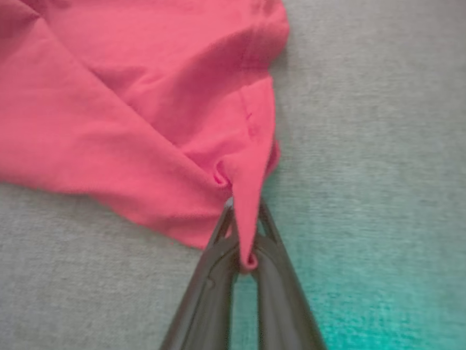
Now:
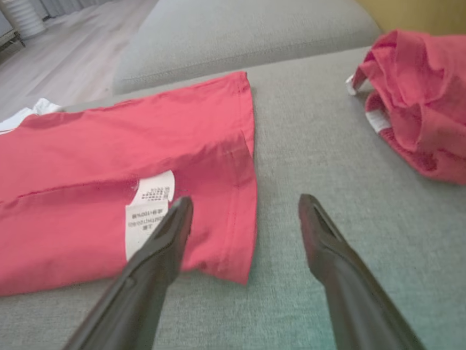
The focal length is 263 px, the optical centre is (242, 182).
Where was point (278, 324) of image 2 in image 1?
[355, 101]
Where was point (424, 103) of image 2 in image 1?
out of view
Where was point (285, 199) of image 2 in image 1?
[361, 18]
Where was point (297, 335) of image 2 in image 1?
[376, 110]
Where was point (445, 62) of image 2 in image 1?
out of view
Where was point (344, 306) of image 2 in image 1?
on the gripper
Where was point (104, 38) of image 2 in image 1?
out of view
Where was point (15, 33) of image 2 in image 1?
out of view
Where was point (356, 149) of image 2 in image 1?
out of view
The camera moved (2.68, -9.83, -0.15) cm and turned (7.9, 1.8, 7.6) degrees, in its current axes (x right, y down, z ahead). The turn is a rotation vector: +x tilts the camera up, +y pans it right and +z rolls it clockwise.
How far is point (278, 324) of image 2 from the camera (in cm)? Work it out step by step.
Match in image 1: (355, 101)
Lens distortion: small
Corrected for the turn = (355, 101) rotated by (-7.9, -1.8, -7.6) degrees = (333, 127)
Shift in y = 127 - 324 = -197 px
Pixels from centre = 127 - 182 = -55 px
Depth = (focal length × move down - pixels from centre × move ahead) / shift = (263 × (-9.83) - (-55) × (-0.15)) / (-197) = (-2585.29 - 8.25) / (-197) = -2593.54 / (-197) = 13.2 cm
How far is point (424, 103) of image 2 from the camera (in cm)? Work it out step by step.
Match in image 1: out of view, so can't triangulate
Depth ≈ 13.9 cm
